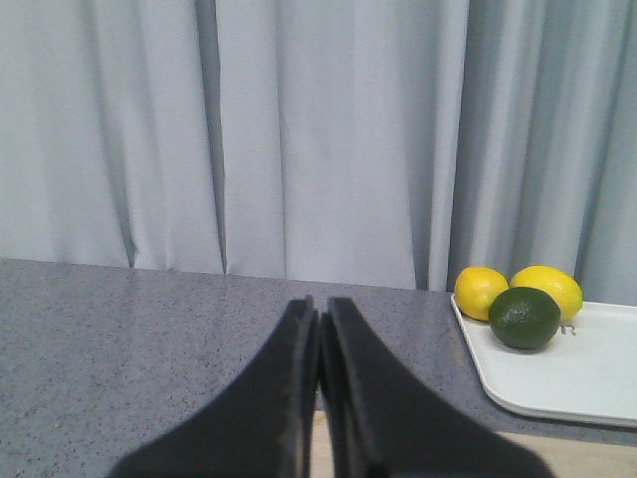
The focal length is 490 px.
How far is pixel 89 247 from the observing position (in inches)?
28.33

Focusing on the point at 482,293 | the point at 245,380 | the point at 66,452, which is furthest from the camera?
the point at 482,293

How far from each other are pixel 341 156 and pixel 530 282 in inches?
11.37

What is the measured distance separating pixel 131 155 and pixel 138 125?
43 millimetres

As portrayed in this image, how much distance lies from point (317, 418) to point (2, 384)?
27.9cm

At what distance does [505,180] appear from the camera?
690 mm

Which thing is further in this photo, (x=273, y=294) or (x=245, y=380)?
(x=273, y=294)

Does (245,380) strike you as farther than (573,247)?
No

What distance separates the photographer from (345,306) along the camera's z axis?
115 millimetres

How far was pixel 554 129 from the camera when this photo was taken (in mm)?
670

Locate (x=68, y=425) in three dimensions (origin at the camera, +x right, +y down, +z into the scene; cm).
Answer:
(-19.4, 16.1, 38.0)

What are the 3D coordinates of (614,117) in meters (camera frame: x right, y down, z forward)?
(0.394, -0.133, 0.657)

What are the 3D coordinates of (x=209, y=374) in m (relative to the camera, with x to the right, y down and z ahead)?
(-0.103, 0.148, 0.460)

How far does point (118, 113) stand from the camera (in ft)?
2.179

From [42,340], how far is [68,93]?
336mm

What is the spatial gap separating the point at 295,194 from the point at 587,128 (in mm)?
395

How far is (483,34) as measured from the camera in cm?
63.5

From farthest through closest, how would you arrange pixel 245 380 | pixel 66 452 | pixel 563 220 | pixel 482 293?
pixel 563 220
pixel 482 293
pixel 66 452
pixel 245 380

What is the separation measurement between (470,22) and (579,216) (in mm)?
303

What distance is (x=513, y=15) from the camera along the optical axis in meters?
0.613

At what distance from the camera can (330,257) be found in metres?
0.707

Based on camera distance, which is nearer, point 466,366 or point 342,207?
point 466,366

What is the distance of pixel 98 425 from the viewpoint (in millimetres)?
382
